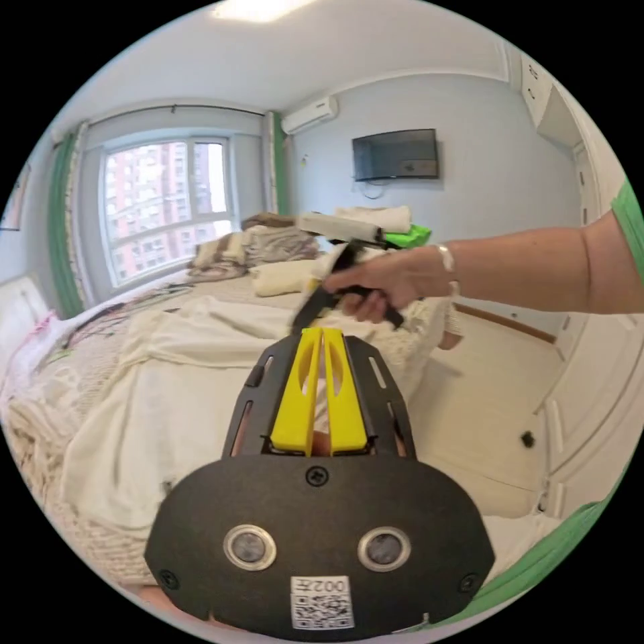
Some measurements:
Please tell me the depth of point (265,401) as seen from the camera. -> Around 74 mm.
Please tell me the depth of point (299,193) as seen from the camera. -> Around 2666 mm.
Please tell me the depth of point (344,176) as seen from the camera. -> Around 2116 mm.
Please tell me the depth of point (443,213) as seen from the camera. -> Around 1635 mm.
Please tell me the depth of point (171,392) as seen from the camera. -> Around 302 mm.
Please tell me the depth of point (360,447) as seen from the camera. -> Around 60 mm.
